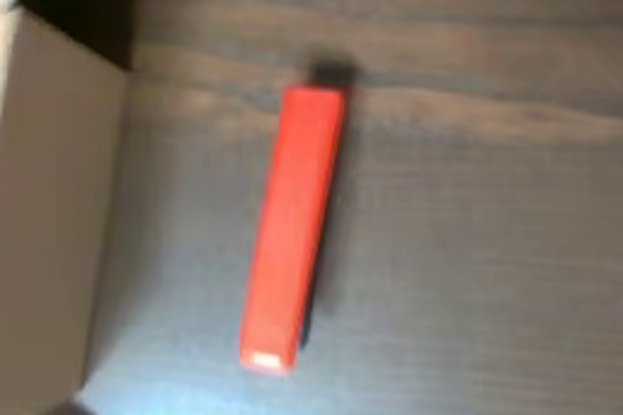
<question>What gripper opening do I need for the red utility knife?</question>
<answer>about 0.021 meters</answer>
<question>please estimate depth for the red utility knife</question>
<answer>about 0.284 meters</answer>
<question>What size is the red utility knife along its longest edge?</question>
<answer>about 0.104 meters</answer>
